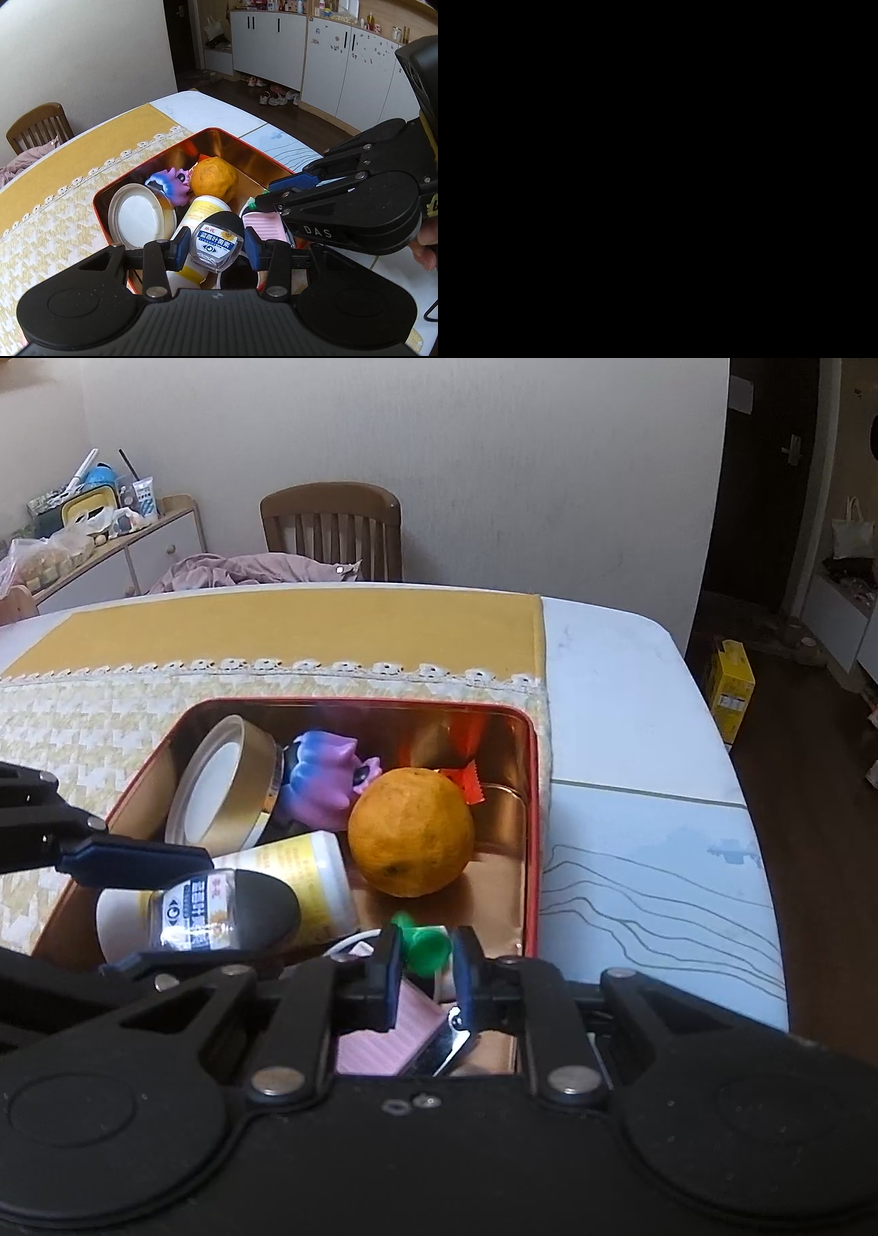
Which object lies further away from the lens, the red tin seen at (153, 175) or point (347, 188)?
red tin seen at (153, 175)
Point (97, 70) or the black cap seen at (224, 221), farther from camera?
point (97, 70)
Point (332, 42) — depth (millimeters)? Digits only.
1185
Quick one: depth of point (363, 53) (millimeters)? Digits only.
1030
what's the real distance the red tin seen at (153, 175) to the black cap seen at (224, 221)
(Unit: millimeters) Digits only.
104
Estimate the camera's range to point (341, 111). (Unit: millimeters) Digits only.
1511
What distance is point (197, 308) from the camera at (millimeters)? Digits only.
51
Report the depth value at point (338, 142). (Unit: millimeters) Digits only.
1493
